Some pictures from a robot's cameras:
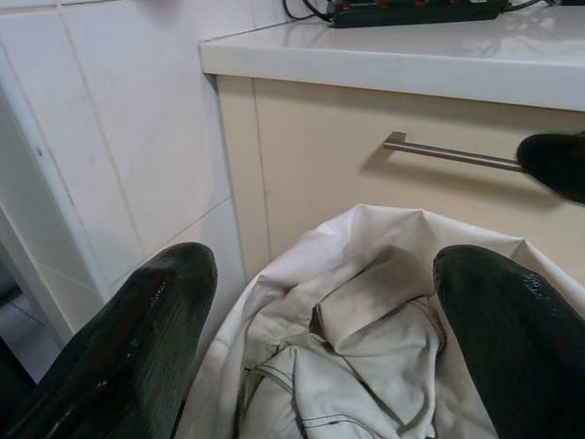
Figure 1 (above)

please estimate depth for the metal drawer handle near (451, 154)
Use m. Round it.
0.35
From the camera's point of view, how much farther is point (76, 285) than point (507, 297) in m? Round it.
0.34
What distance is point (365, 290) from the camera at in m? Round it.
0.33
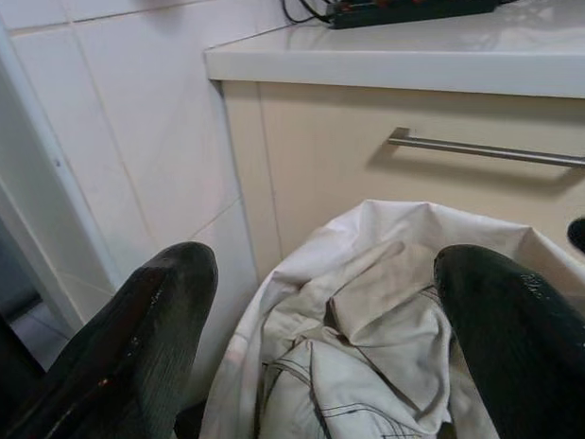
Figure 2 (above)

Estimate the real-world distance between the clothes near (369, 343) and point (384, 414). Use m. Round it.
0.05
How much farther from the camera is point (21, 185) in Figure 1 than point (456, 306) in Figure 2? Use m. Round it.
0.25
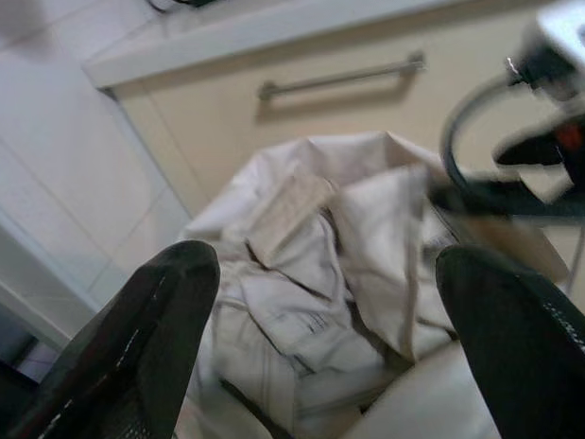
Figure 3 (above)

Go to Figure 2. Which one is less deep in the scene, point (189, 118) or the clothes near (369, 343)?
clothes near (369, 343)
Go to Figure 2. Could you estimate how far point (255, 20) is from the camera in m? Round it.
0.52
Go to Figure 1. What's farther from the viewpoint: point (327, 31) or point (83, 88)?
point (327, 31)
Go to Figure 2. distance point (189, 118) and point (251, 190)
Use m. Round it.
0.14
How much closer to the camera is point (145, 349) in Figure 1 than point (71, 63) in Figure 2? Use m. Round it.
0.27
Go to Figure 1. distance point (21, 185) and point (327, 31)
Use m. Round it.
0.38
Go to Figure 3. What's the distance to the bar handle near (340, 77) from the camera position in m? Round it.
0.41
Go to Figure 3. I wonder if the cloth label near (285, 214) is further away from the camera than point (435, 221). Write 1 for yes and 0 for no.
1
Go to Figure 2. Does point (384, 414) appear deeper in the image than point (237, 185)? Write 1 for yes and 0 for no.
0
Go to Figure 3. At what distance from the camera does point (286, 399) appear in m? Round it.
0.32
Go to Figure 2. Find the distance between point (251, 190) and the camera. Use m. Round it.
0.56
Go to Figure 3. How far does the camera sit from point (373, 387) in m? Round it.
0.32
